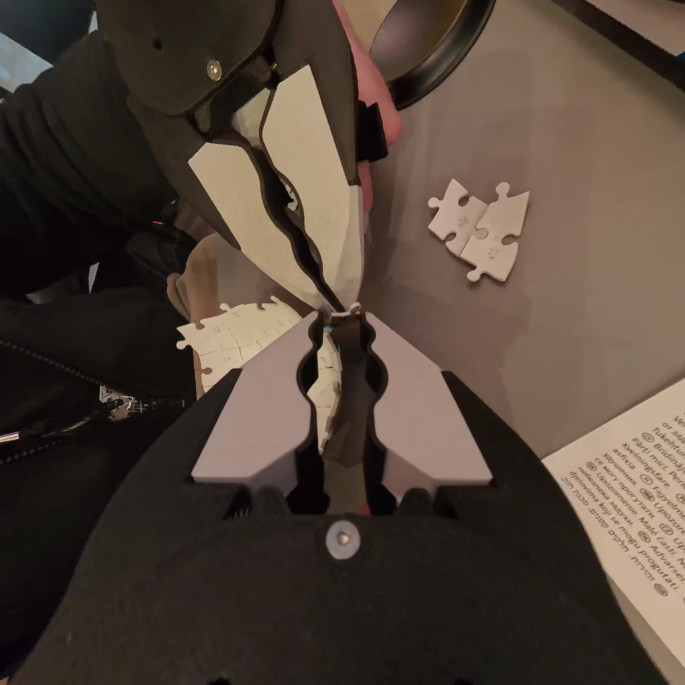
<question>Which is nearest the camera out of pixel (392, 113) and pixel (568, 401)?
A. pixel (568, 401)
B. pixel (392, 113)</question>
<answer>A. pixel (568, 401)</answer>
<question>What's farther from the viewpoint: pixel (481, 318) or pixel (341, 138)?
A. pixel (481, 318)
B. pixel (341, 138)</question>
<answer>A. pixel (481, 318)</answer>
<question>What's the range from the camera to pixel (183, 37)?
A. 5.0 cm
B. 10.2 cm
C. 20.7 cm
D. 2.5 cm</question>
<answer>B. 10.2 cm</answer>
<question>Work out which of pixel (490, 32) and pixel (308, 410) is closer to the camera.
A. pixel (308, 410)
B. pixel (490, 32)</question>
<answer>A. pixel (308, 410)</answer>
